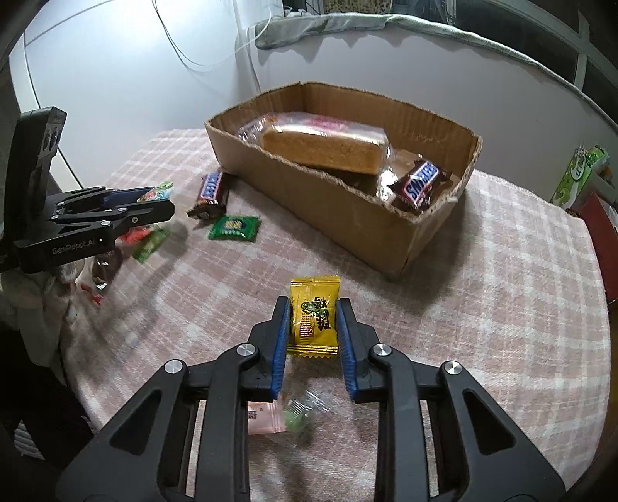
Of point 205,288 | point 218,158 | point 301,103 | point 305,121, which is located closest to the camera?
point 205,288

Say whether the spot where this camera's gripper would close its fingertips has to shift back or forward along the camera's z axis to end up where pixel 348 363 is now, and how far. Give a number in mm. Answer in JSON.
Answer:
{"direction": "back", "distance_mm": 52}

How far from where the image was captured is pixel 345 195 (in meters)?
0.132

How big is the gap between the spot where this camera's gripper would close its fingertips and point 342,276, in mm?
47

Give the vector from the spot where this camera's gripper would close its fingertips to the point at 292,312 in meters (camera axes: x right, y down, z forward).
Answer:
(-0.010, -0.002, -0.012)

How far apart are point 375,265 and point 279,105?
0.853 feet

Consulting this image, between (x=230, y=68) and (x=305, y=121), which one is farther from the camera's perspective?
(x=230, y=68)

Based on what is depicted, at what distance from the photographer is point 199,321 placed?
0.153 metres

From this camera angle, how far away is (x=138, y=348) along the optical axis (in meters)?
0.137

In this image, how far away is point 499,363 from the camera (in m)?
0.109

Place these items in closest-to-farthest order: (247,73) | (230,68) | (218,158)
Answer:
(218,158) → (230,68) → (247,73)

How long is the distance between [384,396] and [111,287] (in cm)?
24.9

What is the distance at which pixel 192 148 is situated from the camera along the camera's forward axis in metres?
0.326

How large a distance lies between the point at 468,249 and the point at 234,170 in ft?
0.803

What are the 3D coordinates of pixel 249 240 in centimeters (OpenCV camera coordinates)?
(-5.1, -0.3, 19.7)

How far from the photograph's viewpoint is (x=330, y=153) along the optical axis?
0.185 metres

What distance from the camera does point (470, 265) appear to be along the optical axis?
160 millimetres

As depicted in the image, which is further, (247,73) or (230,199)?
(247,73)

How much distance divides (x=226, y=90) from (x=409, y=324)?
763 millimetres

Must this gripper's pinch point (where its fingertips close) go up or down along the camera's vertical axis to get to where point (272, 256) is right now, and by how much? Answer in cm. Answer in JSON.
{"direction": "up", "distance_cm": 2.7}

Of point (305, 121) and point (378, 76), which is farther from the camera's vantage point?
point (378, 76)

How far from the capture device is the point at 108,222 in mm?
117

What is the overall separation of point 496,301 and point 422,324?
2.73 inches

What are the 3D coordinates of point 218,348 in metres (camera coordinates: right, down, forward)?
(-0.061, 0.069, 0.140)

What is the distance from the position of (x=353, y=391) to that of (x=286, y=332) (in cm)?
3.9

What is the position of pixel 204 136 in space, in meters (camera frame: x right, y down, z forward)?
(-0.179, -0.183, 0.346)

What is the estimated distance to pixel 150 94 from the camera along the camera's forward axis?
369 mm
